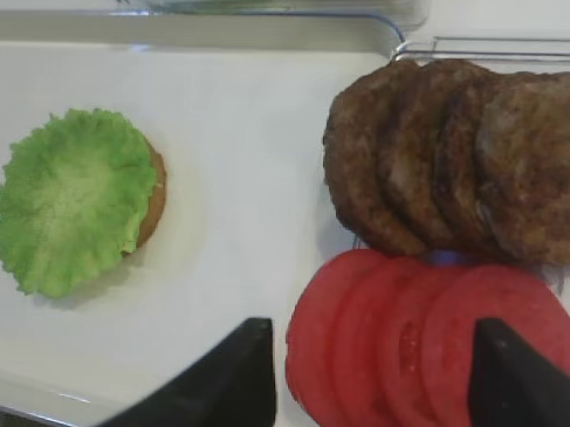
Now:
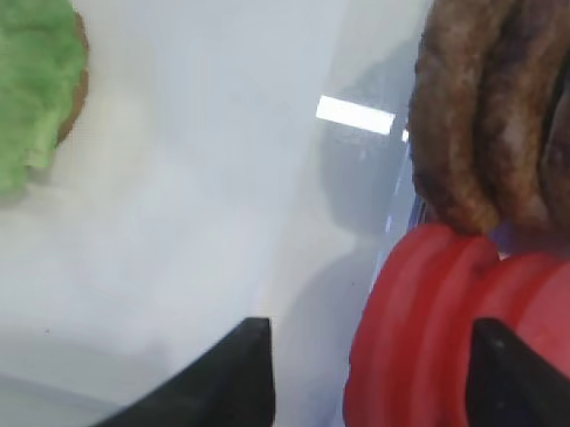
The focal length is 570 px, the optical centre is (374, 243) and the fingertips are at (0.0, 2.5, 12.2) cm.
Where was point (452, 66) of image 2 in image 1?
[341, 136]
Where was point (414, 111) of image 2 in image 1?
[326, 169]
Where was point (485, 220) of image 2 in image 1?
[407, 244]
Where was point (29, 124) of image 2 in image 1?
[124, 224]
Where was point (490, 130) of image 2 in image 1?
[383, 175]
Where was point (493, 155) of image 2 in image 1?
[389, 192]
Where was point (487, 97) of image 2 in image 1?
[379, 154]
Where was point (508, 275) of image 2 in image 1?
[424, 282]
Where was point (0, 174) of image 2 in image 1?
[106, 258]
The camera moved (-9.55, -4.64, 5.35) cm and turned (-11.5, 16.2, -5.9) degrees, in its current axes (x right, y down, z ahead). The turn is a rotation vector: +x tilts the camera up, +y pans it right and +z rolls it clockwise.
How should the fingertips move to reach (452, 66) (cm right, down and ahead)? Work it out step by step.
Same point in image 1: (341, 136)
Lens distortion: small
With the camera's turn undone = (341, 136) rotated by (11.5, -16.2, 5.9) degrees = (183, -12)
Parallax in x = 183 - 452 = -269 px
Pixels from centre = 183 - 374 = -191 px
Depth = (focal length · move right - pixels from centre · move ahead) / parallax = (570 · (-9.55) - (-191) · 5.35) / (-269) = (-5443.5 - (-1021.85)) / (-269) = -4421.65 / (-269) = 16.4 cm
Right of the camera = (x - centre x) · depth / focal length = (452 - 374) · 16.4 / 570 = 2.2 cm
Down from the camera = (y - centre y) · depth / focal length = (66 - 243) · 16.4 / 570 = -5.1 cm
Offset = (right, down, depth) - fingertips = (2.2, -5.1, 16.4) - (0.0, 2.5, 12.2) = (2.2, -7.6, 4.2) cm
Would closing now pinch that exact spot? no
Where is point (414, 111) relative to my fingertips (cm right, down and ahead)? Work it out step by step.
Same point in image 1: (326, 169)
Lens distortion: small
With the camera's turn undone = (326, 169) rotated by (11.5, -16.2, 5.9) degrees = (163, 24)
Parallax in x = 163 - 414 = -251 px
Pixels from centre = 163 - 374 = -211 px
Depth = (focal length · move right - pixels from centre · move ahead) / parallax = (570 · (-9.55) - (-211) · 5.35) / (-251) = (-5443.5 - (-1128.85)) / (-251) = -4314.65 / (-251) = 17.2 cm
Right of the camera = (x - centre x) · depth / focal length = (414 - 374) · 17.2 / 570 = 1.2 cm
Down from the camera = (y - centre y) · depth / focal length = (111 - 243) · 17.2 / 570 = -4.0 cm
Offset = (right, down, depth) - fingertips = (1.2, -4.0, 17.2) - (0.0, 2.5, 12.2) = (1.2, -6.5, 5.0) cm
Would closing now pinch that exact spot? no
